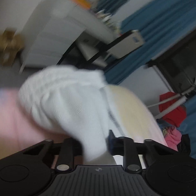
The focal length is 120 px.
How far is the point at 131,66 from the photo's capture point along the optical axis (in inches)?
65.25

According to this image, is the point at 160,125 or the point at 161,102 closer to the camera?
the point at 161,102

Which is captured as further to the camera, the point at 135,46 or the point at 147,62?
the point at 147,62

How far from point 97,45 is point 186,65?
140.4 centimetres

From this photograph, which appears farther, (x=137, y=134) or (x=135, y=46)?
(x=135, y=46)

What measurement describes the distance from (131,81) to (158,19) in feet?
3.570

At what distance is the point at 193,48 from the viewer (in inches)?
50.83

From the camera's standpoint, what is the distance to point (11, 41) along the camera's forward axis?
76.8 centimetres

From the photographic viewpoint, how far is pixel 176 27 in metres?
1.229

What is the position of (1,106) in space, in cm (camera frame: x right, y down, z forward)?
(-15.3, 1.2, 14.8)

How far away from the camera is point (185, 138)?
125.7 centimetres

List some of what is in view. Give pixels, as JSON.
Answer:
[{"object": "white sleeve", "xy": [68, 104]}]

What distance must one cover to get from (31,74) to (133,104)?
1.024 meters

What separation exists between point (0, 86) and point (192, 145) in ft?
7.835

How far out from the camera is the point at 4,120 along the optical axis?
0.139 meters

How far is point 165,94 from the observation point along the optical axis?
4.202 feet

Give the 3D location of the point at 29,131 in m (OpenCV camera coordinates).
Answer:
(-0.104, 0.050, 0.157)

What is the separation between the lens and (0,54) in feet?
2.538
